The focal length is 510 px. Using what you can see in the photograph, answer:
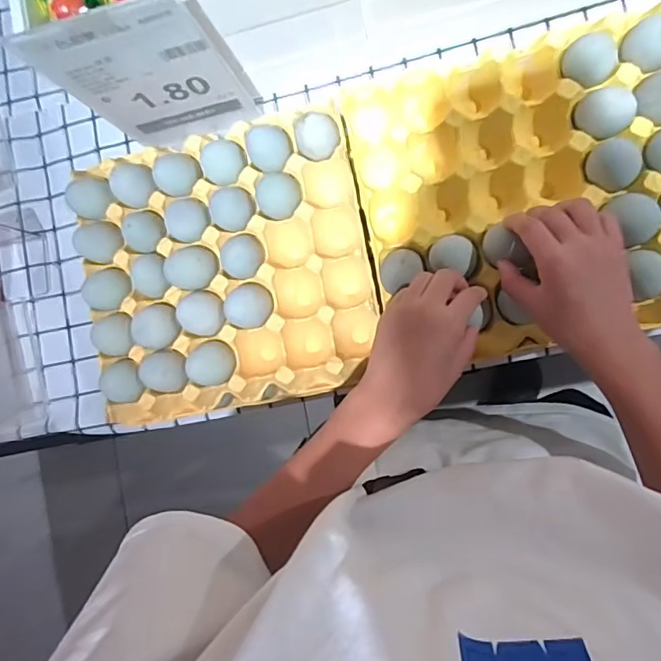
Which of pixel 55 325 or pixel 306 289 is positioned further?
pixel 55 325

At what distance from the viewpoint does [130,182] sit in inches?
20.31

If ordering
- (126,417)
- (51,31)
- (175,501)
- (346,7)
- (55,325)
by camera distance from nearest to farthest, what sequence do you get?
1. (51,31)
2. (346,7)
3. (126,417)
4. (55,325)
5. (175,501)

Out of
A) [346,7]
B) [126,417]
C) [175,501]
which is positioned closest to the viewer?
[346,7]

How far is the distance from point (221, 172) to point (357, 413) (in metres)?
0.287

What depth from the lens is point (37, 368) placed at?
2.019ft

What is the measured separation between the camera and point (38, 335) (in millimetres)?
621

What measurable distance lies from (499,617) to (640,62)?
17.83 inches

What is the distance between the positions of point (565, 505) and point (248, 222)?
1.192ft

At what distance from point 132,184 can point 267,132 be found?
15.0 cm

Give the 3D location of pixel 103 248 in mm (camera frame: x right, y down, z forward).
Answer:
(-240, -87, 541)

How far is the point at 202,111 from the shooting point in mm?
546

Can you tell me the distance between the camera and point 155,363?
1.615 ft

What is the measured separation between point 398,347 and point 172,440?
1.207 meters

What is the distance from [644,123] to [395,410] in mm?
326

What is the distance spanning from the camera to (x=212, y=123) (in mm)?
581

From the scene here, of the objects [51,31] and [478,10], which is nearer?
[51,31]

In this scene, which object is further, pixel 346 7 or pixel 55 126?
pixel 55 126

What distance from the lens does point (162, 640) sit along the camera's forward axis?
0.245 meters

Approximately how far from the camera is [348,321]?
517 mm

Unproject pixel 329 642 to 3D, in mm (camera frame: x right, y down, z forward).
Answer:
(0, 129, 212)

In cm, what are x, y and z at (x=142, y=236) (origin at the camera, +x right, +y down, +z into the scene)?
(-18.6, -9.3, 50.4)

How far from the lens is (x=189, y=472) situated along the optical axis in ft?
4.780
